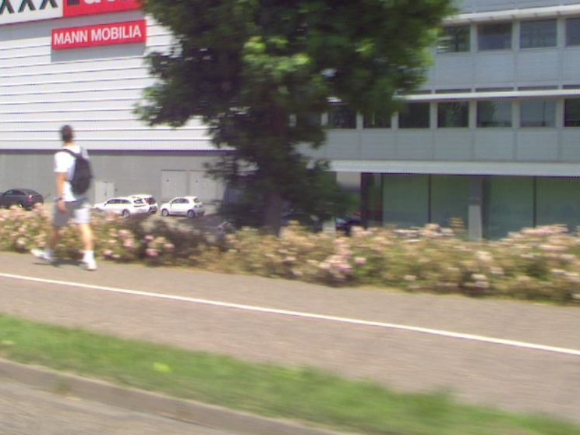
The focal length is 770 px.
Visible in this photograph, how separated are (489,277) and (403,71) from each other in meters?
3.42

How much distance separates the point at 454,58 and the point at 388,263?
30.3m

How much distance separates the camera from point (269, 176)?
10.5 m

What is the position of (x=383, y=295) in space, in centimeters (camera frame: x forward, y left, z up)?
(811, -92, -75)

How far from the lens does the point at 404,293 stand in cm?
810

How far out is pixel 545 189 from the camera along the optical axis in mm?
38052

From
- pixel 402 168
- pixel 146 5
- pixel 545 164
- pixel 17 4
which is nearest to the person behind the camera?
pixel 146 5

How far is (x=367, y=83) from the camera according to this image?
979cm

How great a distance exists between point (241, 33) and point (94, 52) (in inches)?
2387

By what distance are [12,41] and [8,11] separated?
2767 mm

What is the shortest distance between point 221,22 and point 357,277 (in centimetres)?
312

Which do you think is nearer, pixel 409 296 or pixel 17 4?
pixel 409 296

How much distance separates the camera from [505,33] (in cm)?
3776

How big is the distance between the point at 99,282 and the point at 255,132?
2797 millimetres

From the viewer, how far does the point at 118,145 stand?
65352 mm

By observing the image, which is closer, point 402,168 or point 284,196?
point 284,196

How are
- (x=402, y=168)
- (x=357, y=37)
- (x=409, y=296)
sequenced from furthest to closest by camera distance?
(x=402, y=168) → (x=357, y=37) → (x=409, y=296)

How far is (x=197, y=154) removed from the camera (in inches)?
2461

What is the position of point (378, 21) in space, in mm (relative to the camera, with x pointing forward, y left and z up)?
(9389, -1043, 2280)

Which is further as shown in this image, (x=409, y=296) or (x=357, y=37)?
(x=357, y=37)

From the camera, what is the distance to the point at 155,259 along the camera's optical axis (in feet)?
32.9

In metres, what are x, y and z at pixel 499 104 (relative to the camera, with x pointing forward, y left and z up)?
(36.71, -9.38, 5.00)

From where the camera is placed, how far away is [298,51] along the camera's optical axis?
29.9 feet
